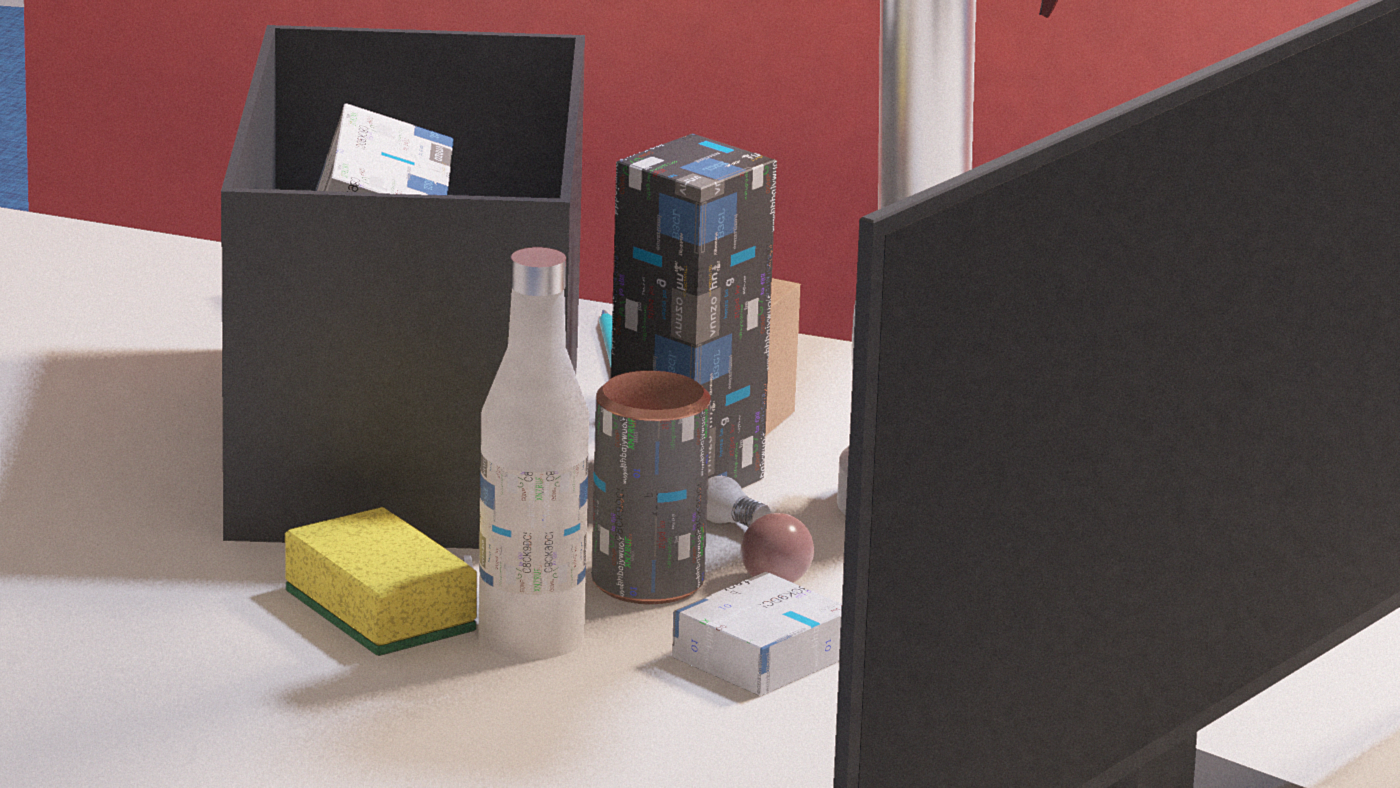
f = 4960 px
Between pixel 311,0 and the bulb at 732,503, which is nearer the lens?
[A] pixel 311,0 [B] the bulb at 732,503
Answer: [B]
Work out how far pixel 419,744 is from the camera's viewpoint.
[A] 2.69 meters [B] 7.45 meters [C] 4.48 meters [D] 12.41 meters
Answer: [A]
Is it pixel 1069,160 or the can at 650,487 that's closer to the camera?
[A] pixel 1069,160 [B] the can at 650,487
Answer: [A]
